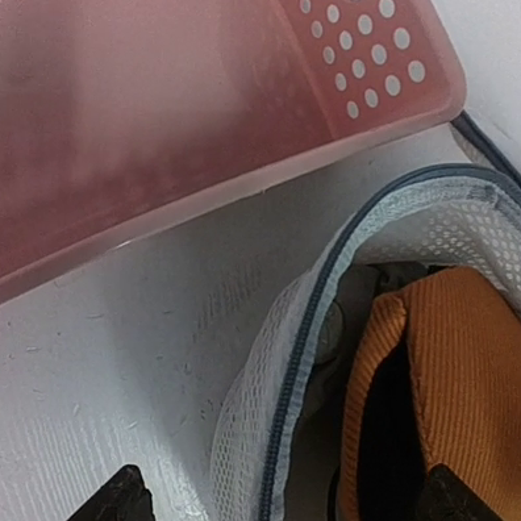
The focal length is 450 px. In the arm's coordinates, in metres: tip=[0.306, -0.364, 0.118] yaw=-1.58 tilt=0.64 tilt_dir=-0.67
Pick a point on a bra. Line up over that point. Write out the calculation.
Bra: pixel (487, 374)
Going straight down, the gripper lands at: (186, 388)
Offset right in the image ≈ 0.063 m
Offset up in the image ≈ 0.021 m
Image right, in the arm's axes = (cos(yaw), sin(yaw)) = (cos(-1.58), sin(-1.58)) = (-0.009, -1.000)
Image up, in the arm's axes = (-sin(yaw), cos(yaw)) = (1.000, -0.009)
Move = offset right · image right + offset up · image up = 0.063 · (-0.009, -1.000) + 0.021 · (1.000, -0.009) = (0.020, -0.063) m
New position = tip + move = (0.306, -0.364) + (0.020, -0.063) = (0.326, -0.427) m
Length of the move = √(0.020² + (-0.063)²) = 0.066 m
Lined up already (within 0.02 m)? 0.066 ≥ 0.02, so no
